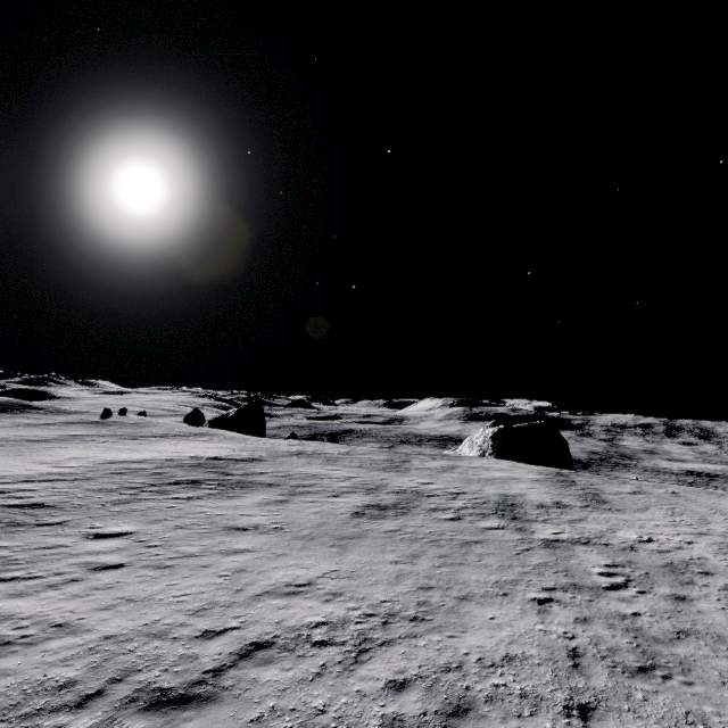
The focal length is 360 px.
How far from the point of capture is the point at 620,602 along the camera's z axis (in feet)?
35.1

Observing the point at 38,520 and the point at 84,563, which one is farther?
the point at 38,520

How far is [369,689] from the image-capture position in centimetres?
665

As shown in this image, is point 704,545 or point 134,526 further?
point 704,545

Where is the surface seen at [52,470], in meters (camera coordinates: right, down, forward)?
(-19.87, 6.79, 23.25)

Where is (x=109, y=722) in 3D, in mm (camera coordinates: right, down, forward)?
(-3937, 5557, 5637)

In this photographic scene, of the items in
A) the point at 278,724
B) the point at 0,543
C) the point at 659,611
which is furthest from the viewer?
the point at 0,543

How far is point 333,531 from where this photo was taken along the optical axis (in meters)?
15.5

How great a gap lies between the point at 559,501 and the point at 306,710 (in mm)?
22534

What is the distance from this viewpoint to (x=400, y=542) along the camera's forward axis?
14.7 meters

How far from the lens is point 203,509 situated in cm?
1747

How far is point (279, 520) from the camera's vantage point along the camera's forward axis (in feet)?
54.3

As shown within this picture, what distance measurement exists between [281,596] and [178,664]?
317 cm

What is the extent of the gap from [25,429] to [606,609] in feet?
186

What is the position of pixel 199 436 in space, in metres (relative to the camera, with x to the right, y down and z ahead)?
(-21.48, 9.44, 47.56)

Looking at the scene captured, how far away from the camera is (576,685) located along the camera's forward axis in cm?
711

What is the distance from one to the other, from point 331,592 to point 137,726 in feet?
17.6

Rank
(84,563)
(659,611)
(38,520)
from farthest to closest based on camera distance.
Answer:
(38,520), (84,563), (659,611)

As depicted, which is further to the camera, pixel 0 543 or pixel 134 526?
pixel 134 526

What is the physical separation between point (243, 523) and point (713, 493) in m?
36.3

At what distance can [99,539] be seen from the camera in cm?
1300

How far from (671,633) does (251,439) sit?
146ft

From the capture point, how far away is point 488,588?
11039mm
